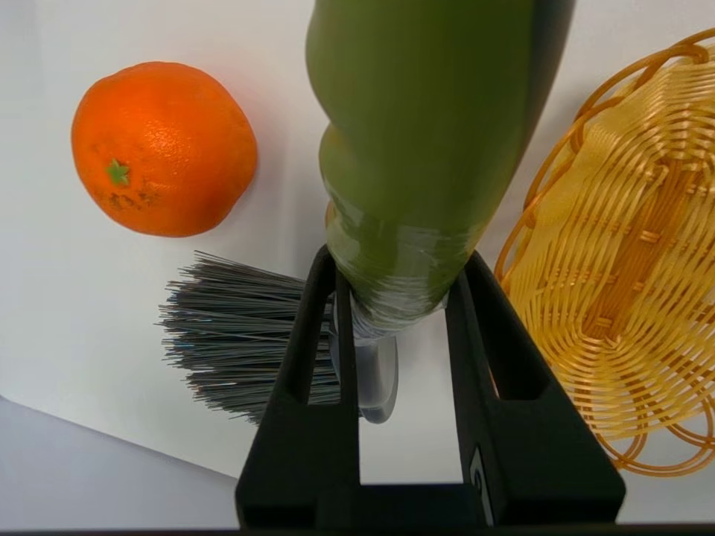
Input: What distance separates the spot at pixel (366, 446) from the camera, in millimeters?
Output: 325
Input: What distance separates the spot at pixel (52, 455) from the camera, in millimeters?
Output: 367
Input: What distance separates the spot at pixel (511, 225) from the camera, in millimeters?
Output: 231
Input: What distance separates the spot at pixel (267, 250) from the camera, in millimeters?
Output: 280
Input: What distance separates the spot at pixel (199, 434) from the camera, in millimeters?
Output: 374
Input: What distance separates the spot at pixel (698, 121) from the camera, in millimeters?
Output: 182
